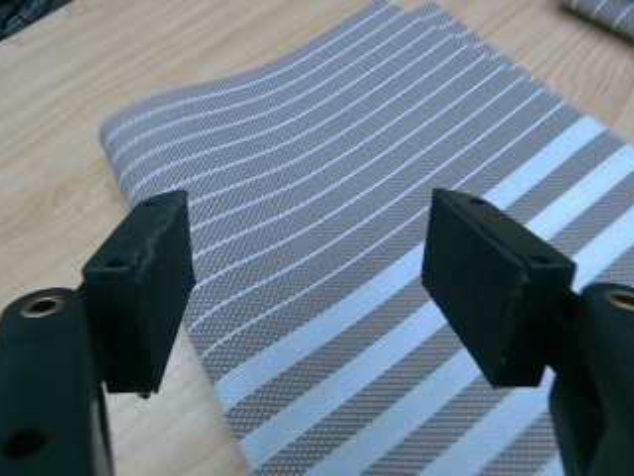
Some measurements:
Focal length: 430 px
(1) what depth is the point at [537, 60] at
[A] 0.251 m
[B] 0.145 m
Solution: A
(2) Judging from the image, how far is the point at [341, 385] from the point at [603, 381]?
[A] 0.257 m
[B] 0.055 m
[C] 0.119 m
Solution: C
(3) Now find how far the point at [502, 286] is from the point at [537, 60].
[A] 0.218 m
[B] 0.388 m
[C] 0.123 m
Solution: A
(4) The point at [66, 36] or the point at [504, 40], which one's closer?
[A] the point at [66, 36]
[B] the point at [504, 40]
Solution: B
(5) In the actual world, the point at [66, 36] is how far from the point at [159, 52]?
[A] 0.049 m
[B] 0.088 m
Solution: B
